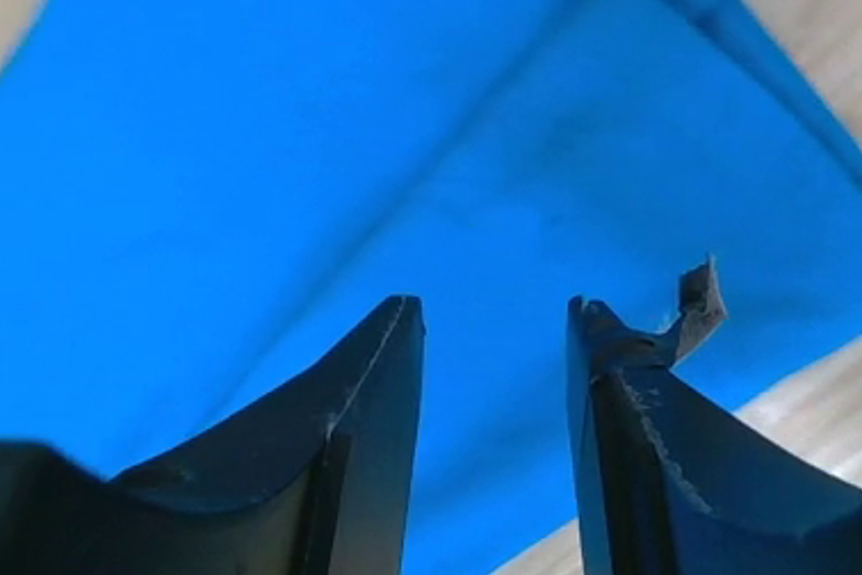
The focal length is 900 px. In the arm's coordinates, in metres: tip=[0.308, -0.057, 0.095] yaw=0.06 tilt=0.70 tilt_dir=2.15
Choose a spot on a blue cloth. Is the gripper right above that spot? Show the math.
Blue cloth: pixel (391, 26)
Where the gripper would land: (617, 203)
Gap right in the picture ≈ -0.060 m
Gap up in the picture ≈ 0.041 m
Picture right, in the arm's axes = (cos(yaw), sin(yaw)) = (cos(0.06), sin(0.06)) = (0.998, 0.060)
Picture up, in the arm's axes = (-sin(yaw), cos(yaw)) = (-0.060, 0.998)
Move = gap right × picture right + gap up × picture up = -0.060 × (0.998, 0.060) + 0.041 × (-0.060, 0.998) = (-0.062, 0.037) m
Target = tip + move = (0.308, -0.057) + (-0.062, 0.037) = (0.246, -0.020) m
Distance to move = √((-0.062)² + 0.037²) = 0.072 m
Lined up (within 0.02 m)? 0.072 ≥ 0.02, so no
